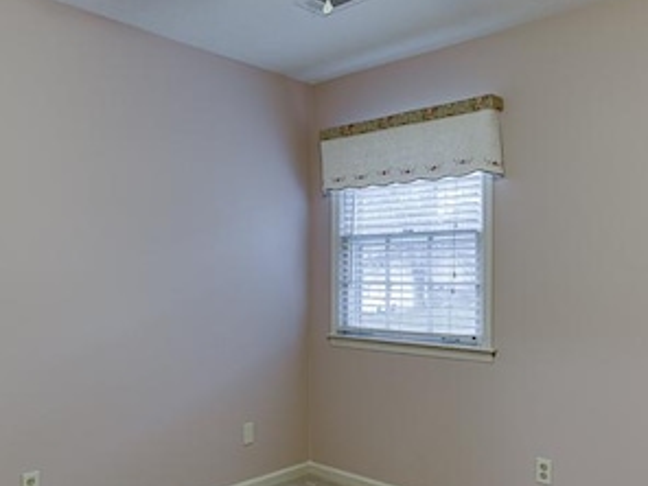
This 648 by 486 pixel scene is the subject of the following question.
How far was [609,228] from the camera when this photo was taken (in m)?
2.85

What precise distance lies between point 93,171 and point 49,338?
78cm

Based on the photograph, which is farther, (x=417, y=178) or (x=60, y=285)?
(x=417, y=178)

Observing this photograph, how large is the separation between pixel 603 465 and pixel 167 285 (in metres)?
2.15

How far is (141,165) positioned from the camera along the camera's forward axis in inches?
121

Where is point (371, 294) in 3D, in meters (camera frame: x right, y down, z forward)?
(0.26, 0.30, 3.67)

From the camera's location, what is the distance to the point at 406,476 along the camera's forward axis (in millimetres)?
3429

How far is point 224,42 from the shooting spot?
3.31 metres

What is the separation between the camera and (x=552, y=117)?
3038mm

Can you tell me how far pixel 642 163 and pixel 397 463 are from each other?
6.28 feet

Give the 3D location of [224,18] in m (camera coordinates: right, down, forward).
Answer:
(-0.47, -1.03, 3.00)

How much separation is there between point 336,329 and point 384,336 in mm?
342

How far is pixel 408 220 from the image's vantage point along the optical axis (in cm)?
352

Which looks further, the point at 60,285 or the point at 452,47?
the point at 452,47

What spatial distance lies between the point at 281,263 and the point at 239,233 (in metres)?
0.36

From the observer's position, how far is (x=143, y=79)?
3107 millimetres

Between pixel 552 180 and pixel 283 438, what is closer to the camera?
pixel 552 180

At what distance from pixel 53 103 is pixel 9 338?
40.5 inches

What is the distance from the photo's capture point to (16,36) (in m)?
2.65

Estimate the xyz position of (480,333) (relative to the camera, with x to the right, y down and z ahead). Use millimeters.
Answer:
(763, 455, 3205)

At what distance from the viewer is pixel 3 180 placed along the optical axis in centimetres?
258
